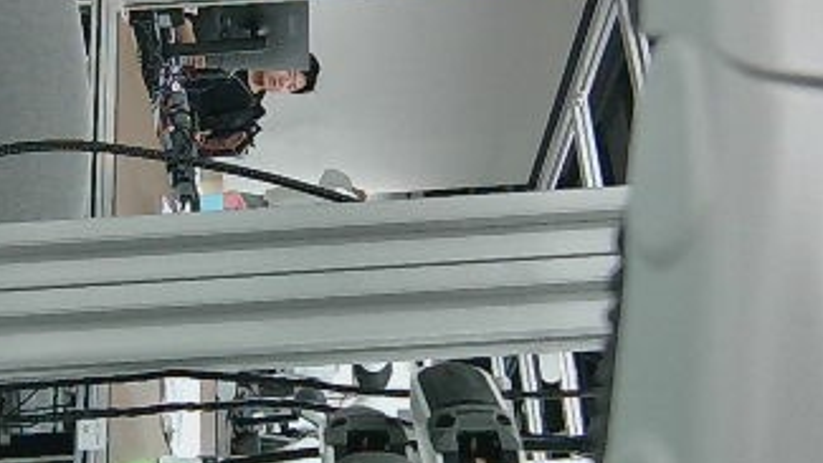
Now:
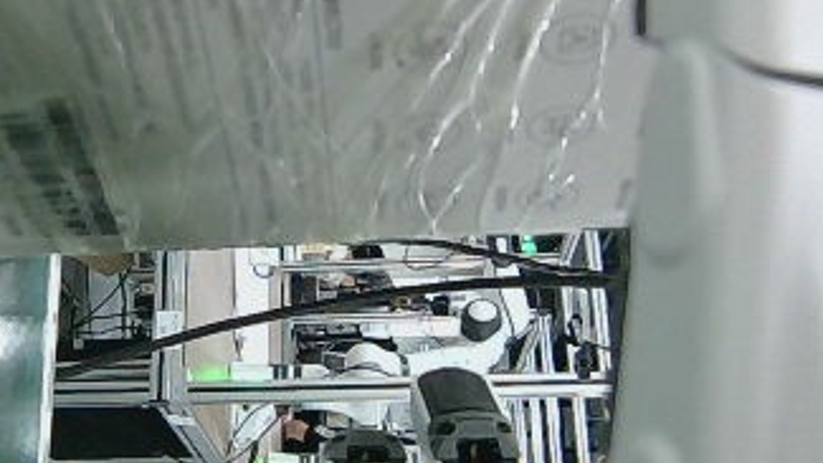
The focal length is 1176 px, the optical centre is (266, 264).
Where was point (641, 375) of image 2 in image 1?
on the gripper
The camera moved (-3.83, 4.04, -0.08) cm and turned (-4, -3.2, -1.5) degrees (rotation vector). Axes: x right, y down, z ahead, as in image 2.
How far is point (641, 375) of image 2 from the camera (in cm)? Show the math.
In image 1: it moves with the camera, so can't triangulate
Depth by eye ≈ 6.6 cm
